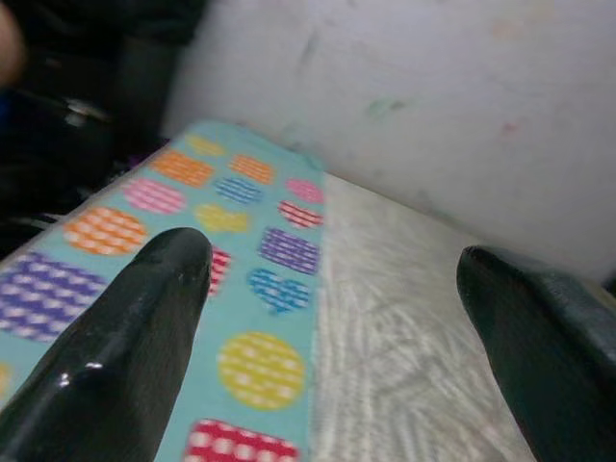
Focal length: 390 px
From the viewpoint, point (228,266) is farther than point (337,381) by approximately 11.8 centimeters.
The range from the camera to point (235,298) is 65.5 centimeters.
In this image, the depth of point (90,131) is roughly 101.3 centimeters.
